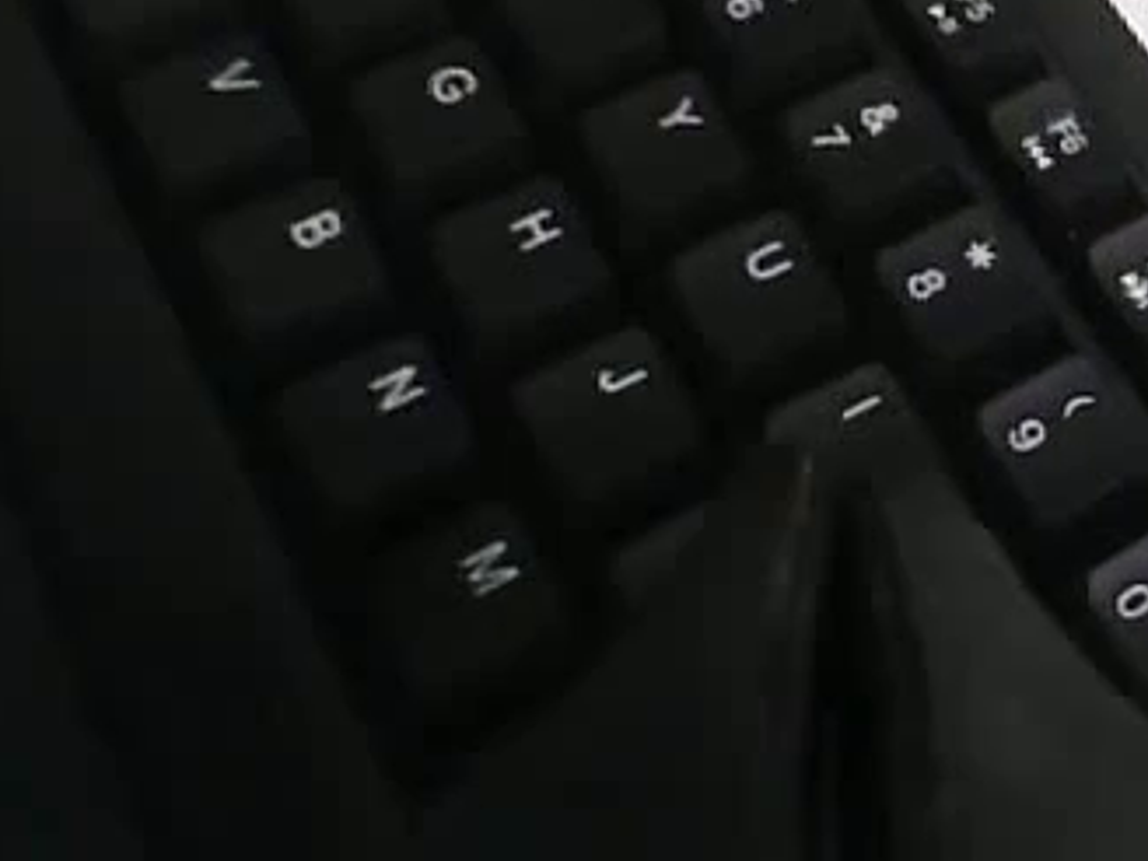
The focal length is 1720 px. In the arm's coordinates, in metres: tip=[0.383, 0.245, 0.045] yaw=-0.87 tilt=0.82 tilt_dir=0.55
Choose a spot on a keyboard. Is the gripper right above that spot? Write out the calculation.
Keyboard: at (383, 47)
Spot straight below the gripper: (750, 740)
Offset right in the image ≈ -0.041 m
Offset up in the image ≈ 0.068 m
Image right, in the arm's axes = (cos(yaw), sin(yaw)) = (cos(-0.87), sin(-0.87)) = (0.645, -0.764)
Image up, in the arm's axes = (-sin(yaw), cos(yaw)) = (0.764, 0.645)
Move = offset right * image right + offset up * image up = -0.041 * (0.645, -0.764) + 0.068 * (0.764, 0.645) = (0.026, 0.075) m
New position = tip + move = (0.383, 0.245) + (0.026, 0.075) = (0.409, 0.320) m
Distance to move = sqrt(0.026^2 + 0.075^2) = 0.079 m
Lined up (within 0.02 m)? 0.079 >= 0.02, so no
